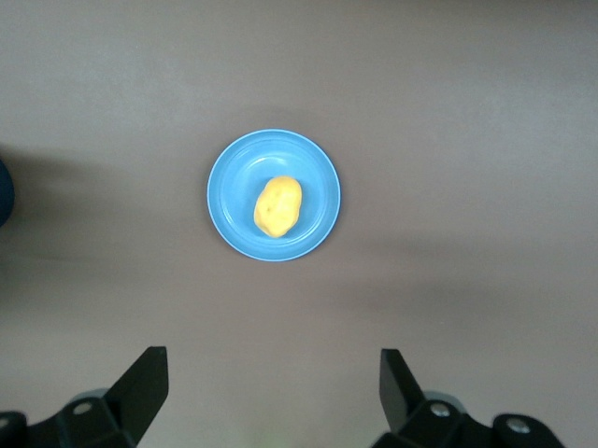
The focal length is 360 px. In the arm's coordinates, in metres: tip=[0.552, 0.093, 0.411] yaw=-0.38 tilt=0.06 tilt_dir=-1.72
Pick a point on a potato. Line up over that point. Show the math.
Potato: pixel (278, 205)
Spot straight below the gripper: (287, 223)
Error right in the image ≈ -0.012 m
Error up in the image ≈ 0.025 m
Image right, in the arm's axes = (cos(yaw), sin(yaw)) = (cos(-0.38), sin(-0.38)) = (0.929, -0.371)
Image up, in the arm's axes = (-sin(yaw), cos(yaw)) = (0.371, 0.929)
Move = error right * image right + error up * image up = -0.012 * (0.929, -0.371) + 0.025 * (0.371, 0.929) = (-0.002, 0.028) m
New position = tip + move = (0.552, 0.093) + (-0.002, 0.028) = (0.550, 0.121) m
Length of the move = sqrt((-0.002)^2 + 0.028^2) = 0.028 m
Already lined up (within 0.02 m)? 0.028 >= 0.02, so no
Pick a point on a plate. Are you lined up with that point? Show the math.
Plate: pixel (227, 201)
Spot straight below the gripper: (287, 223)
Error right in the image ≈ -0.092 m
Error up in the image ≈ 0.028 m
Image right, in the arm's axes = (cos(yaw), sin(yaw)) = (cos(-0.38), sin(-0.38)) = (0.929, -0.371)
Image up, in the arm's axes = (-sin(yaw), cos(yaw)) = (0.371, 0.929)
Move = error right * image right + error up * image up = -0.092 * (0.929, -0.371) + 0.028 * (0.371, 0.929) = (-0.075, 0.060) m
New position = tip + move = (0.552, 0.093) + (-0.075, 0.060) = (0.477, 0.153) m
Length of the move = sqrt((-0.075)^2 + 0.060^2) = 0.096 m
Lined up (within 0.02 m)? 0.096 >= 0.02, so no
